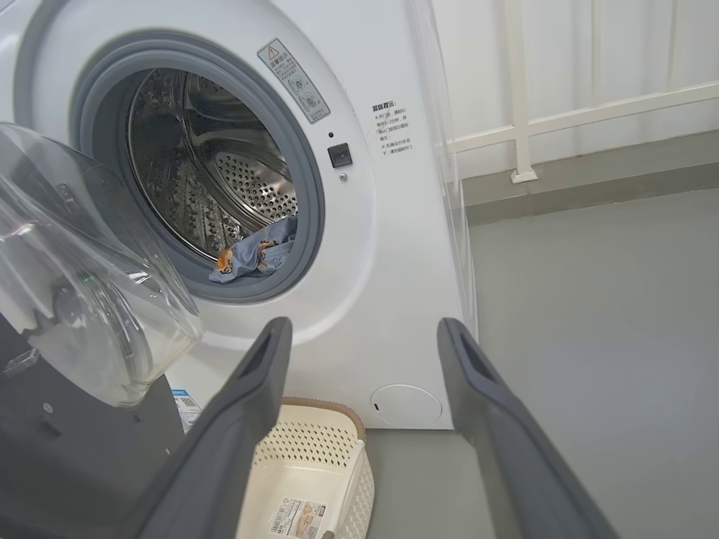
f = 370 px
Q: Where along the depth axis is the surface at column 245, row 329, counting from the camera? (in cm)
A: 52.8cm
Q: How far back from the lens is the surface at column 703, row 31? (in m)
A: 0.856m
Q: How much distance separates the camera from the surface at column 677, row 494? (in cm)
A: 40.0cm
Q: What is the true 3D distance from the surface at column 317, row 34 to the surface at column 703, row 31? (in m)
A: 1.107m
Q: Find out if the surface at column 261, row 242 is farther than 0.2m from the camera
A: Yes
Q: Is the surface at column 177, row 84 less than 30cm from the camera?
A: No
